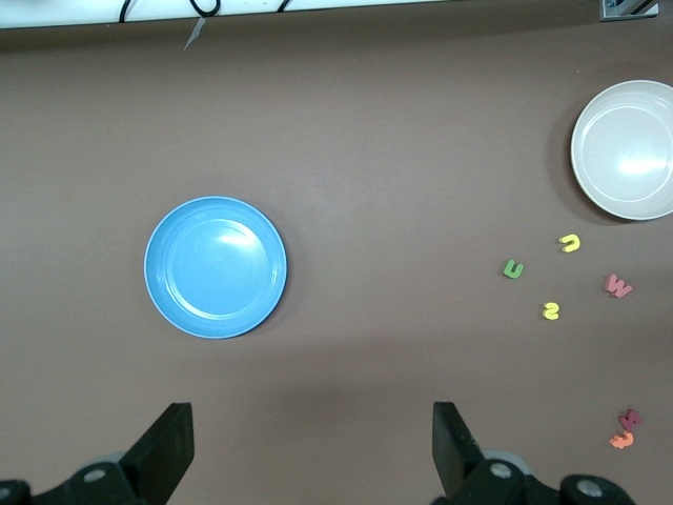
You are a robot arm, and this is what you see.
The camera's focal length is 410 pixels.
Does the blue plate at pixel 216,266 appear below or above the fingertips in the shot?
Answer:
Above
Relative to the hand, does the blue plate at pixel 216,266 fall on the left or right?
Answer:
Left
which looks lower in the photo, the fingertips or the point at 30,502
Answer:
The point at 30,502
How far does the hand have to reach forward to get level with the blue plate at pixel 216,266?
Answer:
41.7 centimeters
